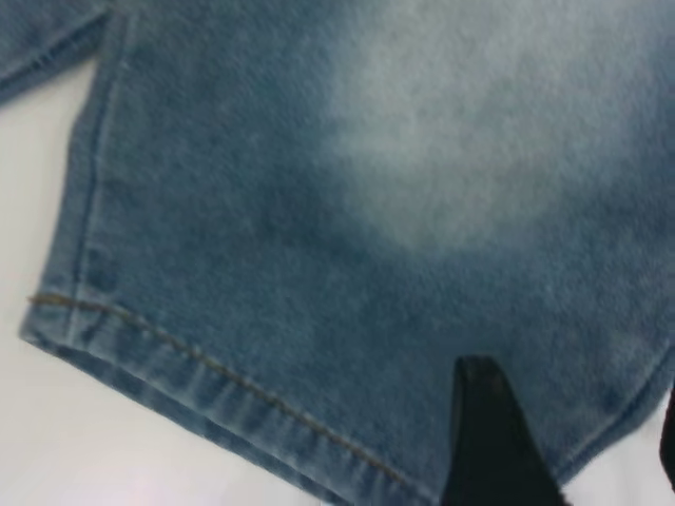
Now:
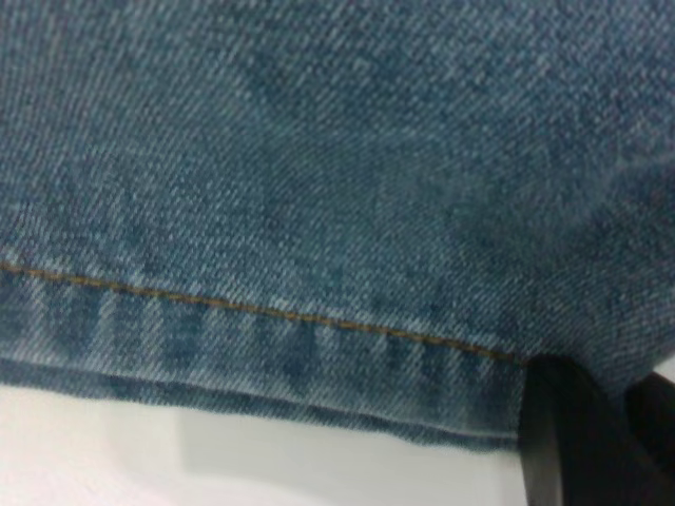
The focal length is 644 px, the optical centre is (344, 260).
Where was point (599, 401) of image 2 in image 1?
on the gripper
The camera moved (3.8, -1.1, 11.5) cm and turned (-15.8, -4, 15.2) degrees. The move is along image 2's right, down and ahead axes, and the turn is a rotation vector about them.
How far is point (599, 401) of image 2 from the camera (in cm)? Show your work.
Same point in image 1: it moves with the camera, so can't triangulate
Depth ≈ 10.5 cm
